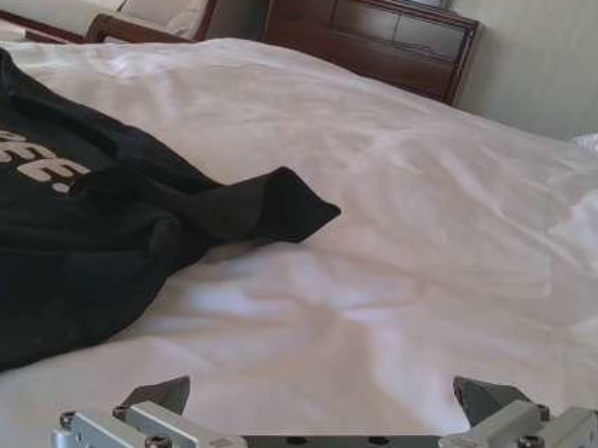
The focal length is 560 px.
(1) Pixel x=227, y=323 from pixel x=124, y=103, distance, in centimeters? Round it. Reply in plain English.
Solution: Approximately 47 cm.
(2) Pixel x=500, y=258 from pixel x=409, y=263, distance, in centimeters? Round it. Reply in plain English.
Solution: Approximately 12 cm.
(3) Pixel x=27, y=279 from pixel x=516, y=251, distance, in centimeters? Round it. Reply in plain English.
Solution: Approximately 47 cm.
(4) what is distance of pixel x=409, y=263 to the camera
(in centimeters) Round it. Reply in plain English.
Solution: Somewhere near 50 cm.
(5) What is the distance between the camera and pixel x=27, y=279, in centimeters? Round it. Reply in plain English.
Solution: About 32 cm.
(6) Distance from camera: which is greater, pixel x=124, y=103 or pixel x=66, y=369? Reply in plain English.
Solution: Pixel x=124, y=103 is further.
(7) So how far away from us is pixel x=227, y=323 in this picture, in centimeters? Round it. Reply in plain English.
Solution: It's roughly 34 cm from the lens.
